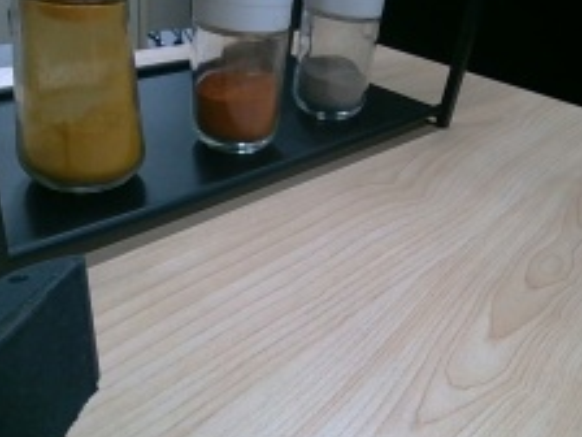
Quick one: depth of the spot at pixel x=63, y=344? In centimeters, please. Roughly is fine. The depth is 8 cm.
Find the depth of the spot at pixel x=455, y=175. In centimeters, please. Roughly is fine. Estimated at 45 cm.
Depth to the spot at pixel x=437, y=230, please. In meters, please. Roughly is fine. The camera is 0.36 m from the spot at pixel x=437, y=230.
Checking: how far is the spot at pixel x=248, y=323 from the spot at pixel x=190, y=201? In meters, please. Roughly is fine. I get 0.10 m.
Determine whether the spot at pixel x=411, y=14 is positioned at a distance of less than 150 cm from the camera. Yes.
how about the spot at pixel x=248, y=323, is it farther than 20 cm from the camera Yes.
